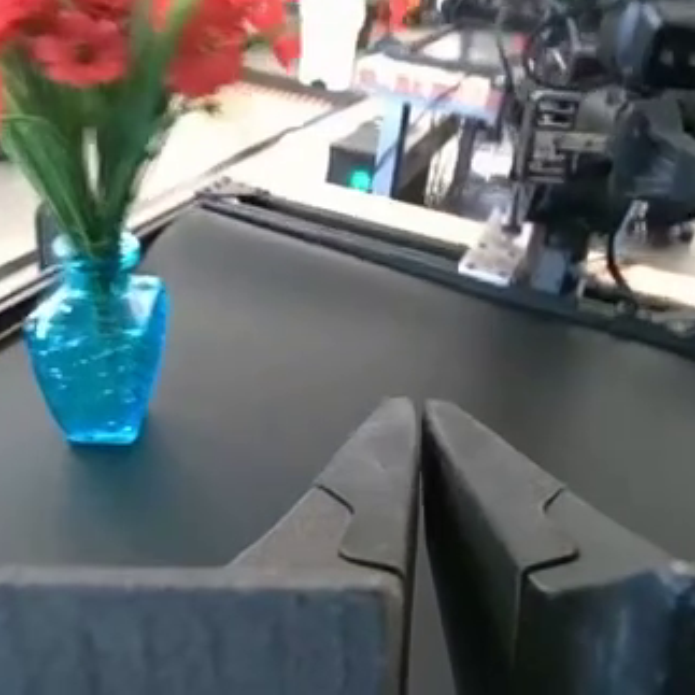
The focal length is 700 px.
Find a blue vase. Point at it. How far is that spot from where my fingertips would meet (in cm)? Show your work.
Where the fingertips would meet: at (424, 435), depth ≈ 11.0 cm
Blue vase: at (100, 321), depth ≈ 38.8 cm
Forward = object depth − fingertip depth = 38.8 − 11.0 = 27.8 cm
Right of the fingertips ≈ -15.5 cm
Down from the fingertips ≈ -1.5 cm
Straight-line distance = √(forward² + right² + down²) = √(27.8² + (-15.5)² + (-1.5)²) = 31.9 cm
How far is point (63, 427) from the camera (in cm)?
41.4
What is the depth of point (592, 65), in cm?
48.5
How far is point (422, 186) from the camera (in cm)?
198.5
